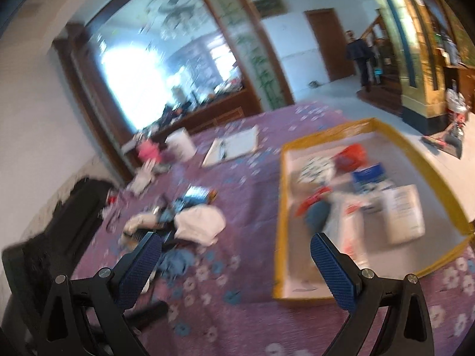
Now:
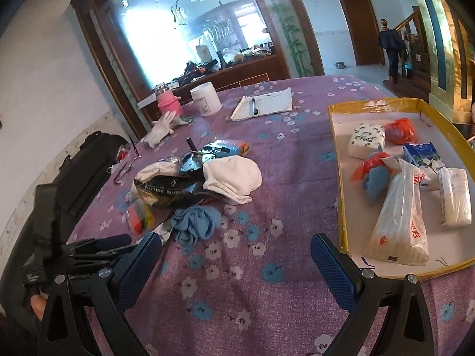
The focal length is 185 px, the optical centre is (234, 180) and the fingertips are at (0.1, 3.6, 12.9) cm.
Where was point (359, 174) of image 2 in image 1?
[302, 210]
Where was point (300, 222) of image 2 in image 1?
[255, 256]
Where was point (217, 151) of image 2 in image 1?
[187, 202]
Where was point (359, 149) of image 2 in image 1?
[306, 185]
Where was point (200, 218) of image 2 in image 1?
[176, 260]
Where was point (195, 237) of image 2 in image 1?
[174, 274]
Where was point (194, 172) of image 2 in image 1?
[168, 222]
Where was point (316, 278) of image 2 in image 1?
[266, 299]
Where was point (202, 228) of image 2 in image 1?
[179, 267]
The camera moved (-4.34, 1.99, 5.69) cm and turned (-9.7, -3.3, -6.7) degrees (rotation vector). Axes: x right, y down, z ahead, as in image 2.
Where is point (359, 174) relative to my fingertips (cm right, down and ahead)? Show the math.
Same point in image 1: (302, 210)
Lens distortion: too large to triangulate
Depth ≈ 18.1 cm
Right of the camera ≈ 14.7 cm
Down from the camera ≈ -0.7 cm
Offset = (right, down, depth) - fingertips = (14.7, -0.7, 18.1) - (0.1, 3.6, 12.9) = (14.6, -4.3, 5.2) cm
If I closed now, would that point be between the fingertips? no
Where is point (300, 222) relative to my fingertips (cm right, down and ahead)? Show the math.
Same point in image 1: (255, 256)
Lens distortion: too large to triangulate
Depth ≈ 19.6 cm
Right of the camera ≈ 7.5 cm
Down from the camera ≈ 4.8 cm
Offset = (right, down, depth) - fingertips = (7.5, 4.8, 19.6) - (0.1, 3.6, 12.9) = (7.4, 1.2, 6.7) cm
If I closed now, would that point be between the fingertips? no
